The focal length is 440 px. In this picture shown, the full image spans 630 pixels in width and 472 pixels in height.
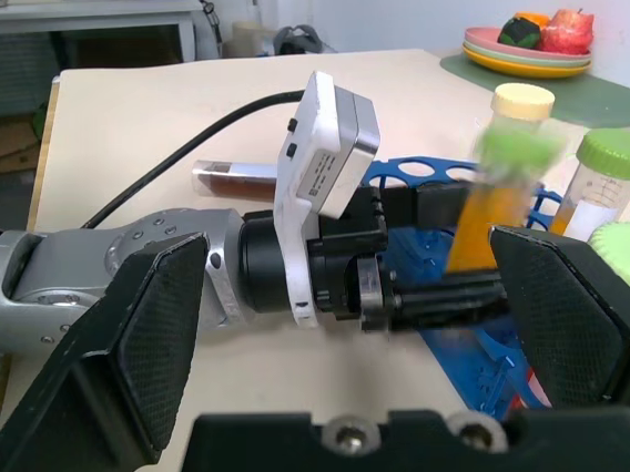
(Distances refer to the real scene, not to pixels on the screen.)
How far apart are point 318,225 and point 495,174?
0.250 feet

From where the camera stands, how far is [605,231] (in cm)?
14.7

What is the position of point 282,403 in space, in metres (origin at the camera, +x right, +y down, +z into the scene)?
(-0.017, 0.085, 0.223)

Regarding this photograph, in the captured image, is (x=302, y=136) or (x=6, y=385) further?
(x=6, y=385)

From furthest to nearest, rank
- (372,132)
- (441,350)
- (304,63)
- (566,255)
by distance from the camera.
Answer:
(304,63), (441,350), (372,132), (566,255)

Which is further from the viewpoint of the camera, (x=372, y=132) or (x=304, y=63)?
(x=304, y=63)

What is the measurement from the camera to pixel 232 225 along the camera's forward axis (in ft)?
0.670

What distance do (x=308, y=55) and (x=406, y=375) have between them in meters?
0.644

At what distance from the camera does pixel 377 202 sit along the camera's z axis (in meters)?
0.202

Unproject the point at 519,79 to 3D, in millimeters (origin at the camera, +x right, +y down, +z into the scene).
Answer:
(319, -245, 687)

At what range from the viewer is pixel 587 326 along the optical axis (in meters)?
0.070

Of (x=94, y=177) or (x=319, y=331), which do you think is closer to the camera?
(x=319, y=331)

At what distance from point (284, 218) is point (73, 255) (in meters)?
0.111

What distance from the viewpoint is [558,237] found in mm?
86

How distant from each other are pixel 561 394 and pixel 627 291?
0.070ft

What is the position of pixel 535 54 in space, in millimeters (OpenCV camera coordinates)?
(325, -268, 651)

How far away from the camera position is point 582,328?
71 millimetres

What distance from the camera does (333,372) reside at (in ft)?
0.788

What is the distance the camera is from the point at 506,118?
0.262 meters

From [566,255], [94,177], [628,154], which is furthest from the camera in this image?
[94,177]

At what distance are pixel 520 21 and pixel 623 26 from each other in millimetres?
146

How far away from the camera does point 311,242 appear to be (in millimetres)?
183

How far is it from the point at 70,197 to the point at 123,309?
0.362 metres
